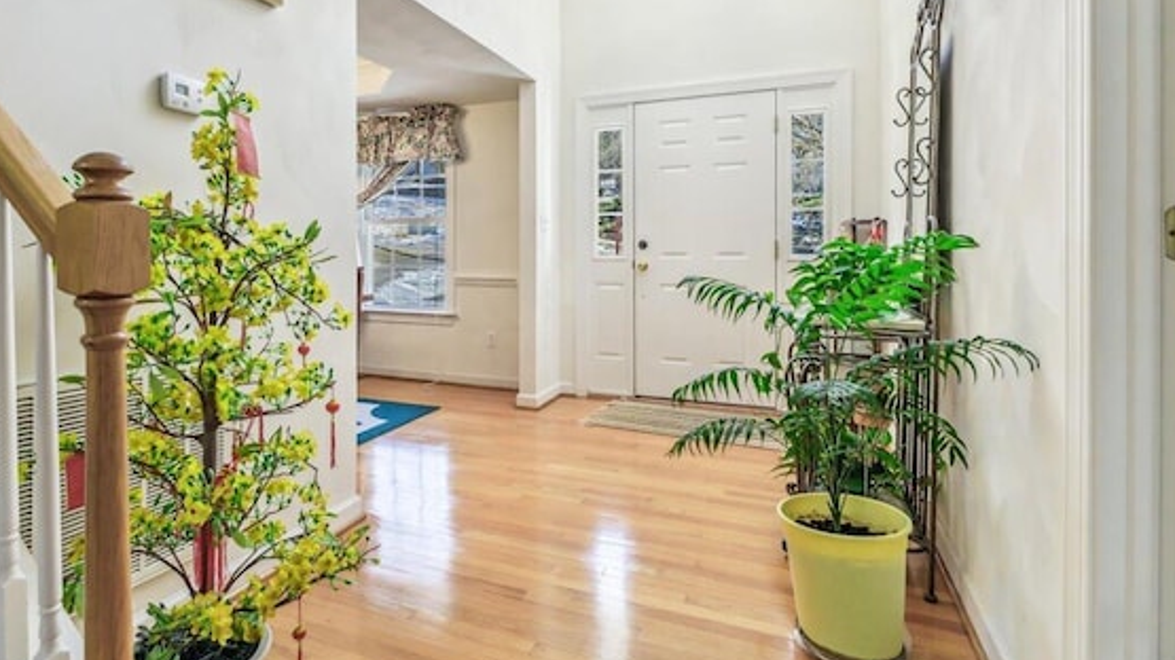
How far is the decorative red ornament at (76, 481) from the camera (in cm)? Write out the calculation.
Edges: (74, 452), (76, 510)
True size ≈ 12.5 cm
Size in pixels = √((76 - 74)² + (510 - 452)²) = 58 px
Focal length ≈ 640 px
Distance = focal length × true size / size in pixels = 640 × 12.5 / 58 = 137.9 cm
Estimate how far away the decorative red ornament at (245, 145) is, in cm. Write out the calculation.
Edges: (242, 114), (249, 176)
True size ≈ 16.9 cm
Size in pixels = √((249 - 242)² + (176 - 114)²) = 62 px
Distance = focal length × true size / size in pixels = 640 × 16.9 / 62 = 174.5 cm
